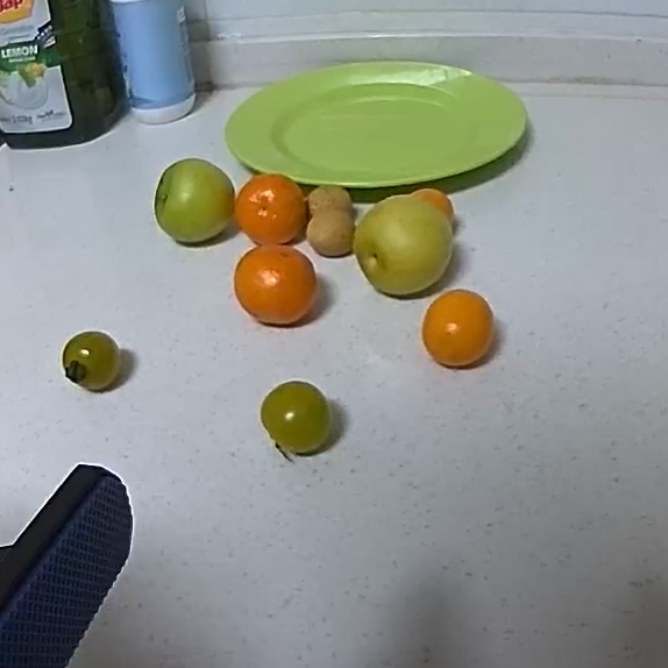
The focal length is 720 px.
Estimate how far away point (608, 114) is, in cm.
56.7
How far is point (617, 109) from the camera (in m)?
0.576
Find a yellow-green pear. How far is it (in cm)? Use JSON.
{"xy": [403, 246], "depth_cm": 35.1}
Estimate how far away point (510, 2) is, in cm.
60.3
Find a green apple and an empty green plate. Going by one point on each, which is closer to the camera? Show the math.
Green apple: pixel (193, 201), depth ≈ 39.5 cm
Empty green plate: pixel (377, 126), depth ≈ 53.9 cm
Depths: 39.5 < 53.9
Closer: green apple
